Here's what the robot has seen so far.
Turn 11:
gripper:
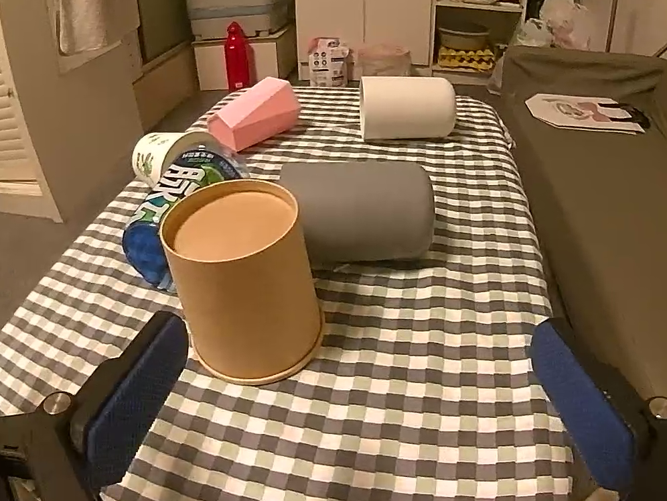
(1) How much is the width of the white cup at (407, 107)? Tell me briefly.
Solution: I'd say 6.9 cm.
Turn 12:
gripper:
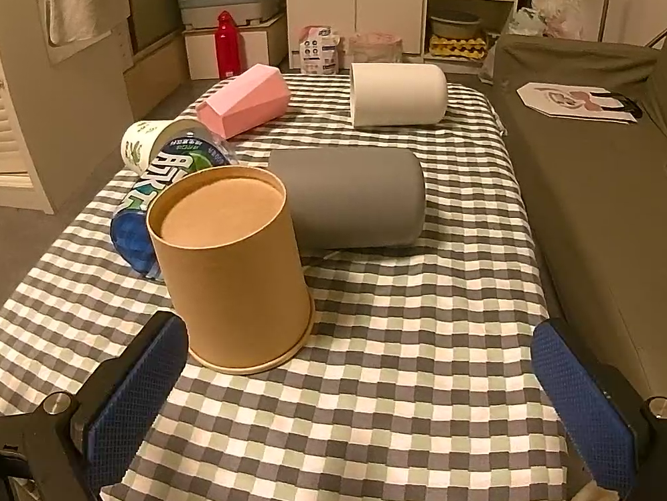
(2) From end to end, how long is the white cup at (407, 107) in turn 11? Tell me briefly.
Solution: It's 10.5 cm long.
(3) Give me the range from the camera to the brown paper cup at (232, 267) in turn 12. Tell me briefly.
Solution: Somewhere near 17.5 cm.
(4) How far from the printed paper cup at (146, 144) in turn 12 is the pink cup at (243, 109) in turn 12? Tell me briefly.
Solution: Estimated: 12.7 cm.
